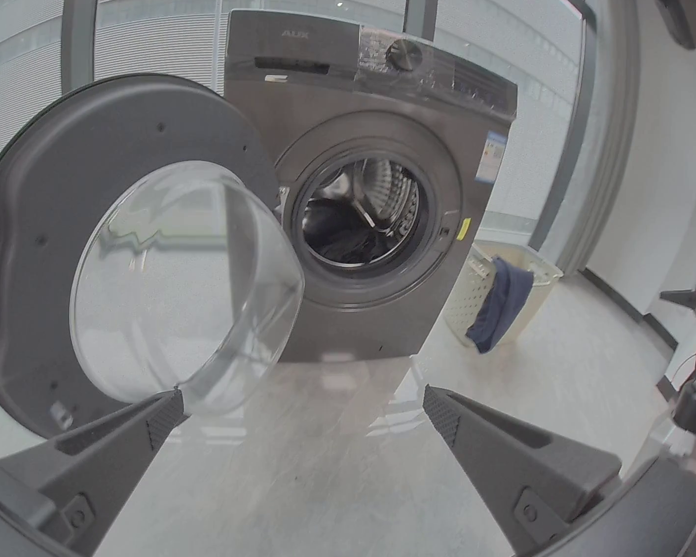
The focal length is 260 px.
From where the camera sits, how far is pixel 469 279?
36.22 inches

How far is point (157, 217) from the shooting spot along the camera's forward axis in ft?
0.59

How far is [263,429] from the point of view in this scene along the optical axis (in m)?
0.56

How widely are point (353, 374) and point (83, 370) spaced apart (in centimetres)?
70.4

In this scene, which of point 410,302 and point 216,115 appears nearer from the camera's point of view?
point 216,115

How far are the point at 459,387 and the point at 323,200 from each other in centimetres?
74.6

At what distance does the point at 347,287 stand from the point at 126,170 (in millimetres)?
517

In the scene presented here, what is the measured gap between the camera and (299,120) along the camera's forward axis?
0.38 meters

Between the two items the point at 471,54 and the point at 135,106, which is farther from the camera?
the point at 471,54

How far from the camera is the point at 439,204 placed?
0.55 meters

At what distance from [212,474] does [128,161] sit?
0.62 meters

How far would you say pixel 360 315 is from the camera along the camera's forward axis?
677 mm

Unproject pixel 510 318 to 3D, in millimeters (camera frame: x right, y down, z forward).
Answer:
(530, 131, 775)

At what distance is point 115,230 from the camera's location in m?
0.14

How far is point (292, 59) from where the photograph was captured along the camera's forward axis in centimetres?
30.8

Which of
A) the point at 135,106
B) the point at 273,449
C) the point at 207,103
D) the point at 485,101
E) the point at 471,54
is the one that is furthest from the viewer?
the point at 471,54

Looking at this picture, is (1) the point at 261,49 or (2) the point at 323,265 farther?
(2) the point at 323,265

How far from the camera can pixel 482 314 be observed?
0.83 m

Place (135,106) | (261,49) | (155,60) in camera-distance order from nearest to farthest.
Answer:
(135,106), (261,49), (155,60)

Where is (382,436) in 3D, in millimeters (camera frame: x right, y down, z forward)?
(102, 411, 619)

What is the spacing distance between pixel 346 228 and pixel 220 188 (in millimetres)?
600

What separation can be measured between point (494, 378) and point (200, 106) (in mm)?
1079

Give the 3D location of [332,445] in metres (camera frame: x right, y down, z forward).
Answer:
(-0.025, 0.412, 0.570)
